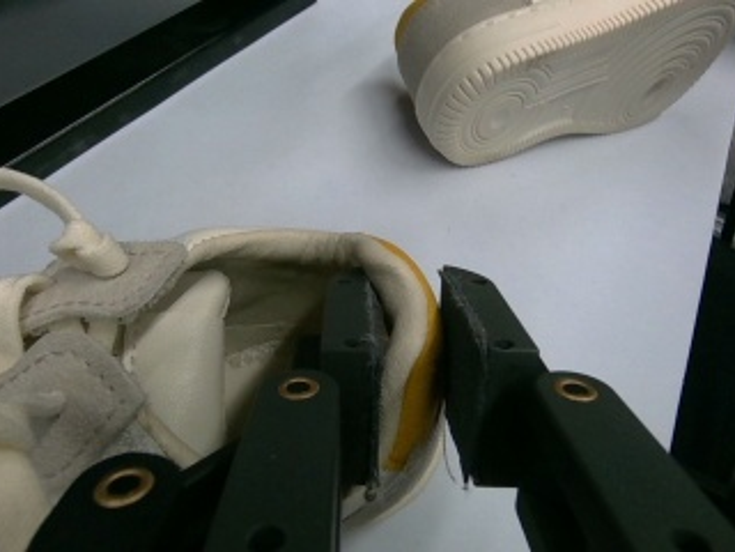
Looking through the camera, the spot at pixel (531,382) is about 73 mm away.
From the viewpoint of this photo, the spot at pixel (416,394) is 88 mm away.
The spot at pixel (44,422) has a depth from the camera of 85 mm.
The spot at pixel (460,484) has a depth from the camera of 148 mm.
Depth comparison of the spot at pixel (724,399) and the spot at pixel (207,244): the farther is the spot at pixel (724,399).
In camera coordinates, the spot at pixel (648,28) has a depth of 194 mm.
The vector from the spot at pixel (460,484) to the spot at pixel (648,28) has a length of 184 mm.
